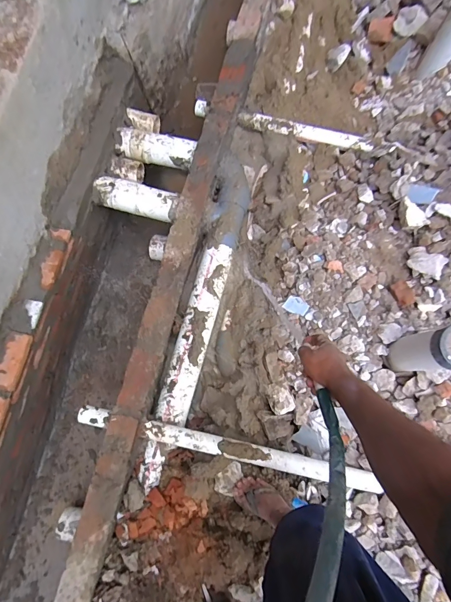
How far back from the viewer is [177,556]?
1.109 m

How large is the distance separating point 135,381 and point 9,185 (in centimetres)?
69.3

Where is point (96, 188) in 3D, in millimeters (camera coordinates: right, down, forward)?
(-490, -425, 1409)

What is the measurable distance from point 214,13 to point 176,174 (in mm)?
980

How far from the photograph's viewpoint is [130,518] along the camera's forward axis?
1.175 metres

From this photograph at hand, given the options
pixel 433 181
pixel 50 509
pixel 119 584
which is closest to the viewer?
pixel 119 584

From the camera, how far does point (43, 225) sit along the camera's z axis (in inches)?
50.97

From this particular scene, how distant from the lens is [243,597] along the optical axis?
1.028 metres

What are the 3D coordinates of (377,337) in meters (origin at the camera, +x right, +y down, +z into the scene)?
(0.522, 0.128, 1.217)

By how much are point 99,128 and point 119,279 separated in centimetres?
63.7

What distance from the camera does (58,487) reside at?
1.530m

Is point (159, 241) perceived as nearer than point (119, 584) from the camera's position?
No

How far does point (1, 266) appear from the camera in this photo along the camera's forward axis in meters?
1.132

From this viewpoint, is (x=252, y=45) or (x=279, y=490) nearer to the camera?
(x=279, y=490)

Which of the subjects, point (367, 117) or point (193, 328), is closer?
point (193, 328)

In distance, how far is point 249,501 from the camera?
112.0 cm

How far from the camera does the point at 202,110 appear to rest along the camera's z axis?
155.2 centimetres

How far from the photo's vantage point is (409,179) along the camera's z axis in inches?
51.53

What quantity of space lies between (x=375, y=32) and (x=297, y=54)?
386mm

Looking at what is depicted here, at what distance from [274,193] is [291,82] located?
1.929 ft

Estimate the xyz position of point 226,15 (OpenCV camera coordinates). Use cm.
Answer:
(0.6, -156.1, 204.1)

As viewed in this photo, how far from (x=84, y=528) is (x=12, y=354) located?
1.966ft

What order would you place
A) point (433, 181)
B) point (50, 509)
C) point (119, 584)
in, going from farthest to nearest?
1. point (50, 509)
2. point (433, 181)
3. point (119, 584)
